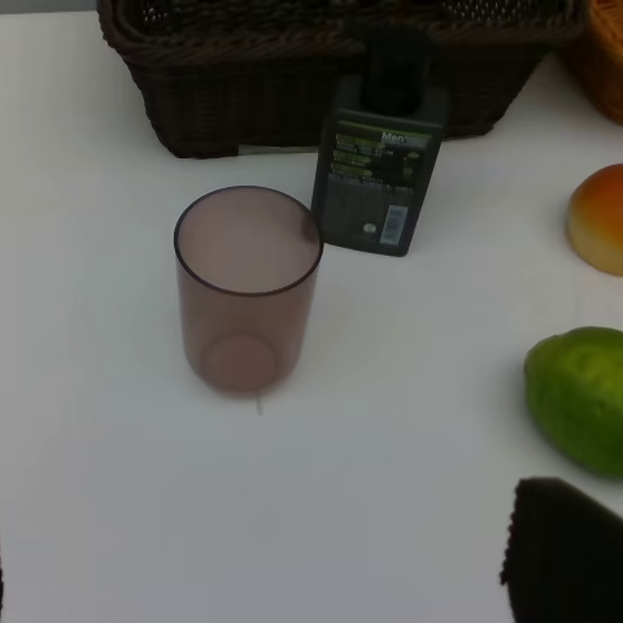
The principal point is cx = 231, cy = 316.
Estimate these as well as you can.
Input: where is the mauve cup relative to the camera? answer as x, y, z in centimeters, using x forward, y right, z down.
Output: (38.9, 0.9, -3.6)
